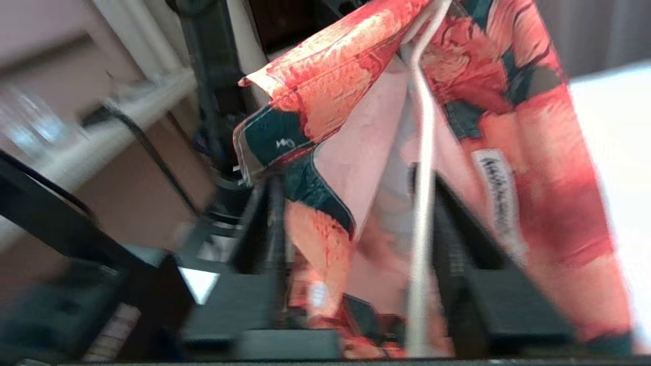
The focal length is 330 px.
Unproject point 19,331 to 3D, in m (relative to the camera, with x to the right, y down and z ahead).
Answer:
(-0.170, 0.082, 0.181)

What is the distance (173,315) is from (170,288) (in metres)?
0.030

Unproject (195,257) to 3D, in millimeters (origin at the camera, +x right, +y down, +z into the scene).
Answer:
(-210, 117, 521)

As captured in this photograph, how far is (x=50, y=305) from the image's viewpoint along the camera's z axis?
19.0 centimetres

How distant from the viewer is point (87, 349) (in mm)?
181

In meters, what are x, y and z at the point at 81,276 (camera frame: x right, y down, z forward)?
(-0.155, 0.059, 0.205)

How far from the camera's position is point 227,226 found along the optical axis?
57.6 cm

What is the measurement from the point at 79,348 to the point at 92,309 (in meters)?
0.020

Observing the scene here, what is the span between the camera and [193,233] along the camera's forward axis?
56.3cm

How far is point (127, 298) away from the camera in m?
0.209

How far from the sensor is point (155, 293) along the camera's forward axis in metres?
0.235

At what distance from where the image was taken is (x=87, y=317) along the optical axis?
0.602ft

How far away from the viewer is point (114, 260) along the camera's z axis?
21.3 centimetres

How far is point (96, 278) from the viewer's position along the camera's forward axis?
0.669ft
